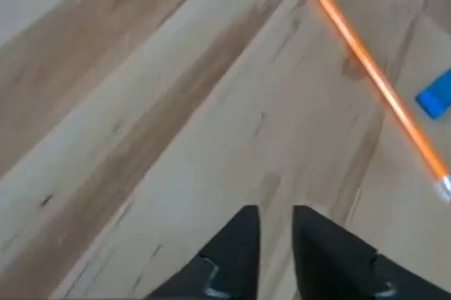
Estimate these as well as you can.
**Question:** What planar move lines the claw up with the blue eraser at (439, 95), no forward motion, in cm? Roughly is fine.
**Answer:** Right by 12 centimeters / up by 1 centimeter

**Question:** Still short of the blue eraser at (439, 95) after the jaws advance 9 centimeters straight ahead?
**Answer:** Yes

